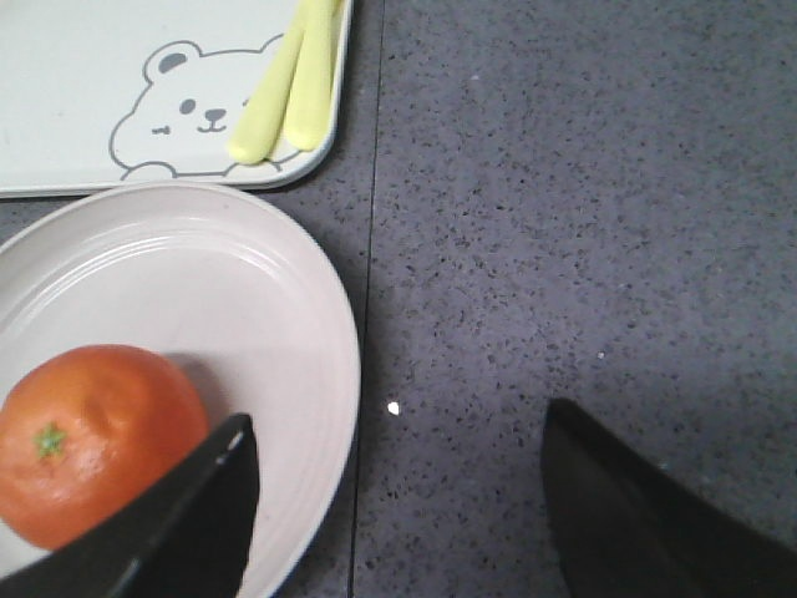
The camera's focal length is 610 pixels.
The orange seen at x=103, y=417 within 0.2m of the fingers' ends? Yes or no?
Yes
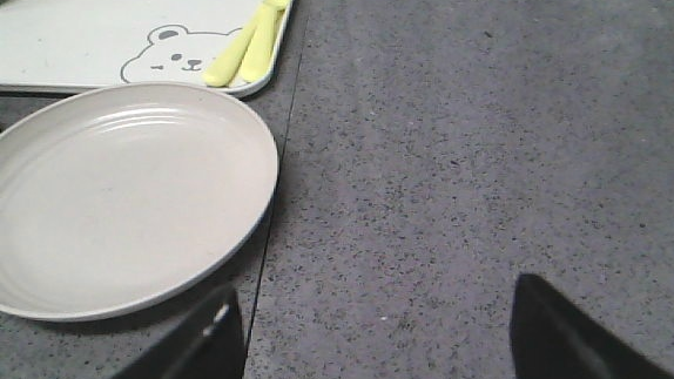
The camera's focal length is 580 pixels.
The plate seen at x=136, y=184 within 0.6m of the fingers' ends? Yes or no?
Yes
